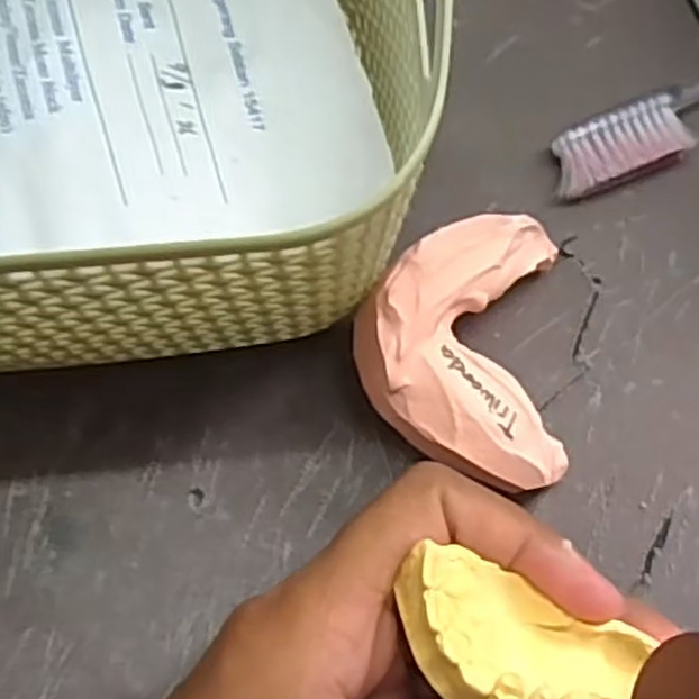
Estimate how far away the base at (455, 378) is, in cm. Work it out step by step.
Endpoints: (506, 213), (506, 491)
Physical size ≈ 6.8 cm
Size in pixels = 491 − 213 = 278 px
Focal length ≈ 860 px
Distance from the camera = focal length × physical size / size in pixels = 860 × 6.8 / 278 = 21.0 cm
